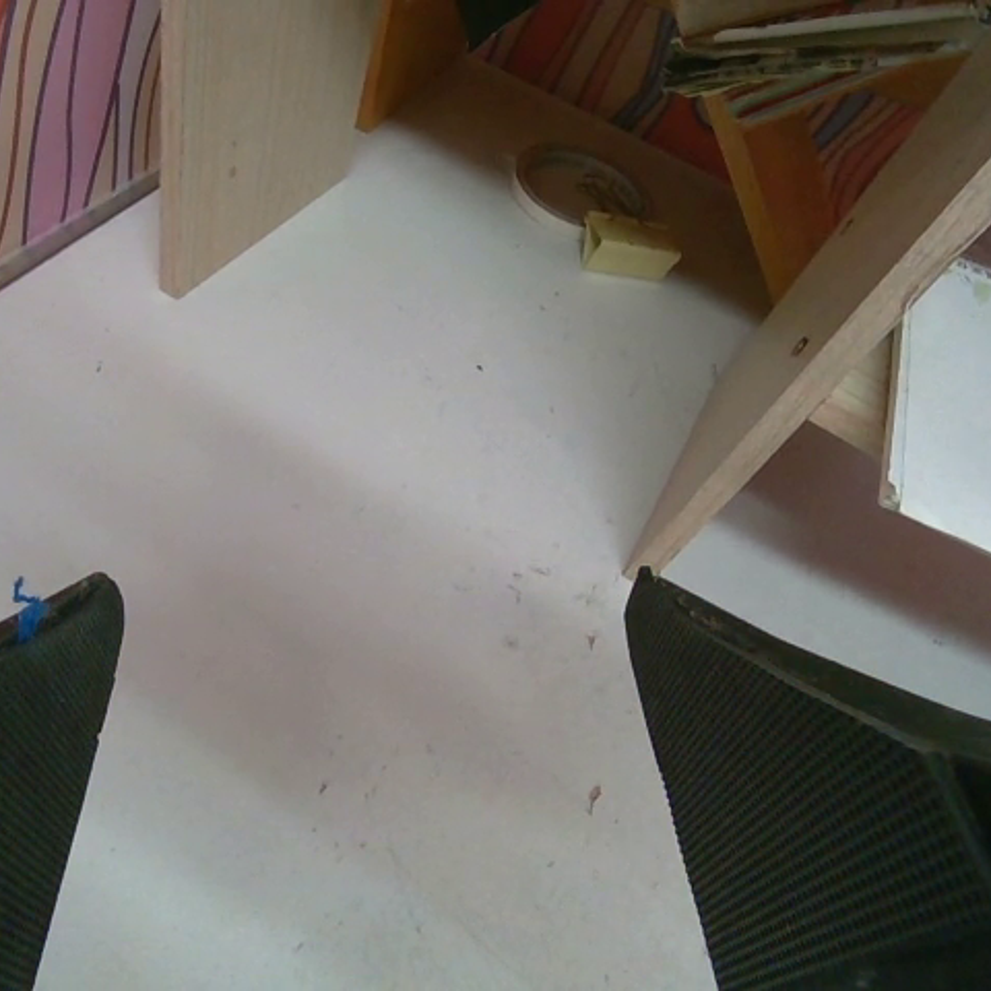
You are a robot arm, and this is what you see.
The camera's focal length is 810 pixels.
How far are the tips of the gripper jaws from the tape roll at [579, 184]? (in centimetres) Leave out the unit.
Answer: 44.4
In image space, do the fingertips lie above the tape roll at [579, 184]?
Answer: no
